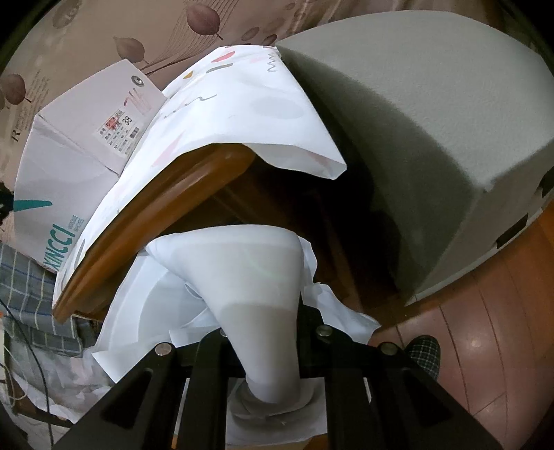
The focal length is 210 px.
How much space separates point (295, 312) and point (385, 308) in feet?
1.473

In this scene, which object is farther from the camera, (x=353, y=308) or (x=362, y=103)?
(x=353, y=308)

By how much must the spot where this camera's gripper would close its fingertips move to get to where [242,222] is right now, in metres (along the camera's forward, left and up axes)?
(0.053, 0.030, 0.048)

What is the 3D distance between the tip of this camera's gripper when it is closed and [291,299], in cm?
4.5

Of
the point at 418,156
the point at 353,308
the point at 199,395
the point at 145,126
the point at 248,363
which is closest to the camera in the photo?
the point at 199,395

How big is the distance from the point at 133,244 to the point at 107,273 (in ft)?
0.177

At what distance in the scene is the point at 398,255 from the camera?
0.789ft

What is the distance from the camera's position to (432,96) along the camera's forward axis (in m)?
0.073

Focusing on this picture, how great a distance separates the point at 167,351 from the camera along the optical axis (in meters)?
0.069

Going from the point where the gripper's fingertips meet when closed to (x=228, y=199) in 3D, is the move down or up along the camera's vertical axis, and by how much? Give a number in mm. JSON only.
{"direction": "up", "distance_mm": 63}

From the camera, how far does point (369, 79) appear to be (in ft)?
0.333

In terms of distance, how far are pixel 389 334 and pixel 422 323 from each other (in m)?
0.085

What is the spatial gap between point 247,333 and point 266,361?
0.013m

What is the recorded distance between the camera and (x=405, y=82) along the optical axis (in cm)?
8.6

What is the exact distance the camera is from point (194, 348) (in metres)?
0.076

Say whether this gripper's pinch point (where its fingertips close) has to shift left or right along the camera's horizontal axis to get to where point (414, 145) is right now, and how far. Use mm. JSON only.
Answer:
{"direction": "right", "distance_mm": 72}

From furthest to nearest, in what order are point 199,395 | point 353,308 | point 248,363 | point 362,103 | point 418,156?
1. point 353,308
2. point 362,103
3. point 418,156
4. point 248,363
5. point 199,395

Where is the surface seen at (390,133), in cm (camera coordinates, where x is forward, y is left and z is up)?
(10.8, -7.2, 6.4)

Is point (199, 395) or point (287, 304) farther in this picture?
point (287, 304)

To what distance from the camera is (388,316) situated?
422 mm

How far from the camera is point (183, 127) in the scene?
105 millimetres

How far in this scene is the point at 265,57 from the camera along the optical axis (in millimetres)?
180

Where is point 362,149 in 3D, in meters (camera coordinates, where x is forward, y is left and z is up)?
(0.186, -0.085, 0.085)

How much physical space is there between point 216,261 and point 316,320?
51 millimetres

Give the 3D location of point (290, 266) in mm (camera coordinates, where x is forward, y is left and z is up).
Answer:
(91, -6, -13)

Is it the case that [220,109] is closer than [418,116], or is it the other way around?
[418,116]

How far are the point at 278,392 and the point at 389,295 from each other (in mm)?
468
